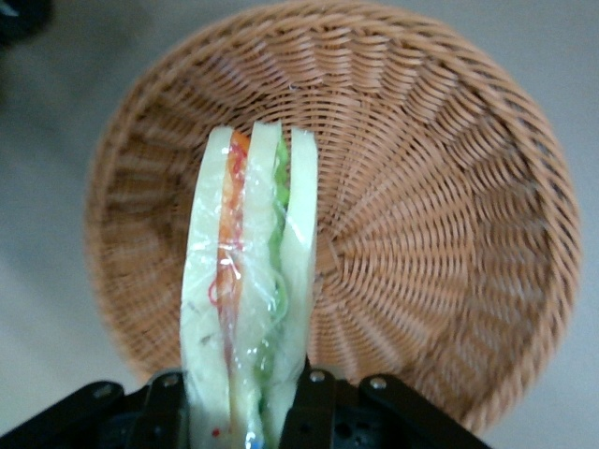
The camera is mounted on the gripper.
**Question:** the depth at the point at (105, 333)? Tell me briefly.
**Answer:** 12.4 inches or so.

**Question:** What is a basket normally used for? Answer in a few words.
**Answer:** Holding or carrying things

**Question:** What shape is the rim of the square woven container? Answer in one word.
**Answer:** Round

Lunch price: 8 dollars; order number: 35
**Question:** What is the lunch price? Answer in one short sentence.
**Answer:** The lunch price is 8 dollars.

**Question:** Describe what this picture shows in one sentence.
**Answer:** A black gripper holds a plastic-wrapped sandwich over a round brown wicker basket on a pale surface.

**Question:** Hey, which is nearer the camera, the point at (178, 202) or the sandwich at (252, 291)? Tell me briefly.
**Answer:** The sandwich at (252, 291), by the look of it.

